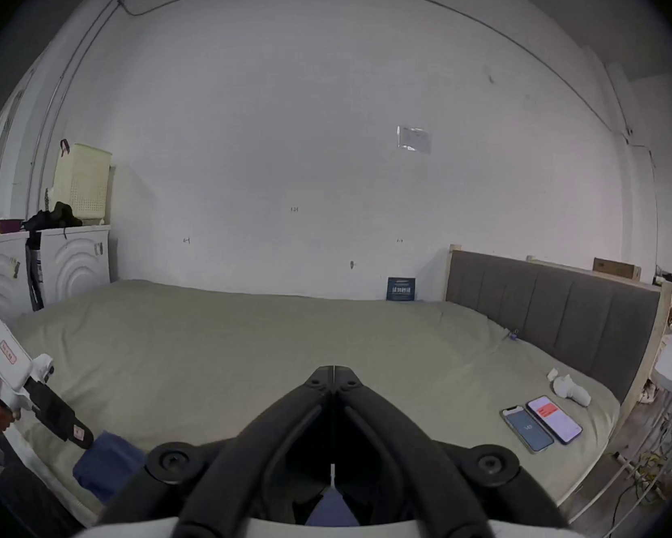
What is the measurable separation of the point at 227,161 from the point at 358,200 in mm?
786

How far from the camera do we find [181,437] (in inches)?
10.34

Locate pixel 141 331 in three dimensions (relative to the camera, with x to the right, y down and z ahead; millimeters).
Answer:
(-633, 206, 557)

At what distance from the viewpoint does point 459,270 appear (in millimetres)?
1175

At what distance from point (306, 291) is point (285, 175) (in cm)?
65.9

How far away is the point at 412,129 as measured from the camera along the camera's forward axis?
1205 mm

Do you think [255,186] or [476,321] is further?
[255,186]

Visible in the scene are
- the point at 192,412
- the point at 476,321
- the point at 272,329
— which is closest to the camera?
the point at 192,412

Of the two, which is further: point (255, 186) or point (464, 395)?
point (255, 186)

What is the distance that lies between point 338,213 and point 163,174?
1131 mm

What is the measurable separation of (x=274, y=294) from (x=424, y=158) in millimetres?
1211

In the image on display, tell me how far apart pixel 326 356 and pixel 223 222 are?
3.194 ft

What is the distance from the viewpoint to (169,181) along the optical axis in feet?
3.628

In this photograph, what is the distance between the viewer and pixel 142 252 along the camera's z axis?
1.150 m

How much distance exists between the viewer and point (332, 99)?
3.713 feet

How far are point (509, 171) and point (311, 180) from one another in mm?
1465

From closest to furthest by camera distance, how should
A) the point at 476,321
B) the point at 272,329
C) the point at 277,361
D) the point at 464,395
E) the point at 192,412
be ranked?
the point at 192,412, the point at 464,395, the point at 277,361, the point at 272,329, the point at 476,321

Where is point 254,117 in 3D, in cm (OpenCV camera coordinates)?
(-47.8, -88.4, 110.4)

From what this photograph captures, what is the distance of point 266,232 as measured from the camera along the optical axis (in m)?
1.221

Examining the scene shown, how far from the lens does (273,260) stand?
1.247 metres

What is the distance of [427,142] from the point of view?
48.28 inches

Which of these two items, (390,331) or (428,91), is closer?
(390,331)

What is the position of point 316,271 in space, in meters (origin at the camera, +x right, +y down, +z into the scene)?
(-0.110, 0.014, 1.281)
